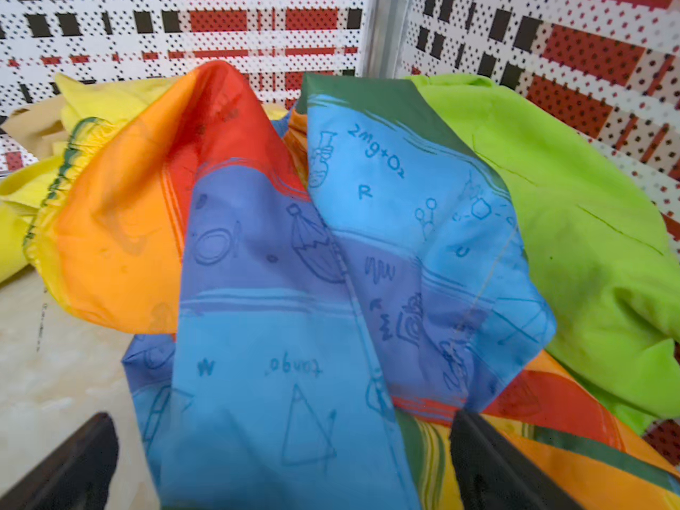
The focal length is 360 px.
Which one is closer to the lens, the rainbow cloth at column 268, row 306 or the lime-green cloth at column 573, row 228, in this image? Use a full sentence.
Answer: In the depth comparison of the rainbow cloth at column 268, row 306 and the lime-green cloth at column 573, row 228, the closer one is the rainbow cloth.
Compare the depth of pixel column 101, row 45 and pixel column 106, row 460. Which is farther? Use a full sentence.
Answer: Depth comparison of pixel column 101, row 45 and pixel column 106, row 460: the farther is pixel column 101, row 45.
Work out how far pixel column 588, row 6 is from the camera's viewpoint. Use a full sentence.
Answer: From the viewpoint of this photo, pixel column 588, row 6 is 26.1 centimetres away.
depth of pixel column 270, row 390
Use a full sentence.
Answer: The z-distance from the camera to pixel column 270, row 390 is 9.8 centimetres.
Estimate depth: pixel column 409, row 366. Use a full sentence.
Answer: Looking through the camera, pixel column 409, row 366 is about 15.1 centimetres away.
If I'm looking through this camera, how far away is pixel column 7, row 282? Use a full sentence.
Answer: Pixel column 7, row 282 sits 25.7 centimetres from the camera.
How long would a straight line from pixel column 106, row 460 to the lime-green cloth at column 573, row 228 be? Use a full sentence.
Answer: The real-world distance between pixel column 106, row 460 and the lime-green cloth at column 573, row 228 is approximately 20.8 centimetres.
